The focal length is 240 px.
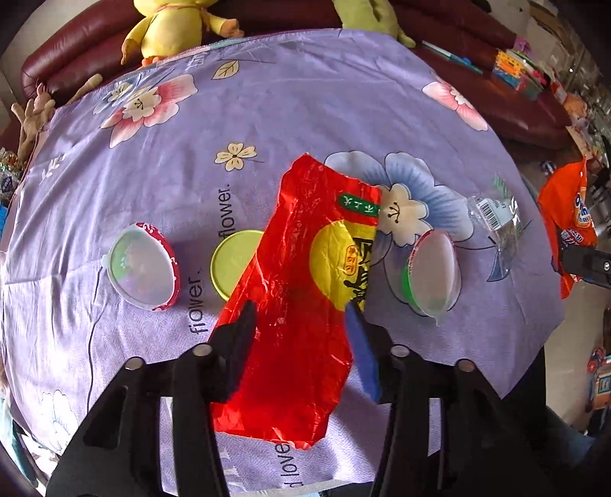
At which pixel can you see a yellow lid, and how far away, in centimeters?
[236, 264], 15.7 centimeters

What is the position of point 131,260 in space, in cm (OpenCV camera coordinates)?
(-12.6, 0.9, 14.5)

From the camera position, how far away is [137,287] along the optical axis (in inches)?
5.46

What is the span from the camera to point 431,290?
0.479 feet

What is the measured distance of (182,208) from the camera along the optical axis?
184 millimetres

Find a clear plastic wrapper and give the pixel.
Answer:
(496, 225)

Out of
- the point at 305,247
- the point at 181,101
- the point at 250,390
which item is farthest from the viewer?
the point at 181,101

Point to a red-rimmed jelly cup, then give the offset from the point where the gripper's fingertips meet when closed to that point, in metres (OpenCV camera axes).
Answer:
[143, 266], offset (-0.113, -0.022, 0.014)

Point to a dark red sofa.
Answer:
(76, 50)

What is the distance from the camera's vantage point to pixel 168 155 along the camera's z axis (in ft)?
0.695

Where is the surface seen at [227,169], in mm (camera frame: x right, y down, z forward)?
(-66, -74, 203)

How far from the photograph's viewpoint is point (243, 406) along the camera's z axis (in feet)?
0.305

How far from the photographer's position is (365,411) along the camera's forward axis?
0.413 feet

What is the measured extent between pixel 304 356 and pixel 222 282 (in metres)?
0.074

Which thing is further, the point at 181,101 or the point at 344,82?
the point at 344,82

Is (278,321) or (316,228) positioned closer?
(278,321)

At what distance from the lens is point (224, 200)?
0.187 metres

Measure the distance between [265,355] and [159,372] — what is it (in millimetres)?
54

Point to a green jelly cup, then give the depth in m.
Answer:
(434, 277), 0.149 m

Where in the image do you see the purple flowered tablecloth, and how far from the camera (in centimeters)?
(306,114), 24.1 centimeters

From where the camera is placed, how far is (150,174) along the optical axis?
0.660 ft

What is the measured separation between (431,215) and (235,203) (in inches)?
6.89
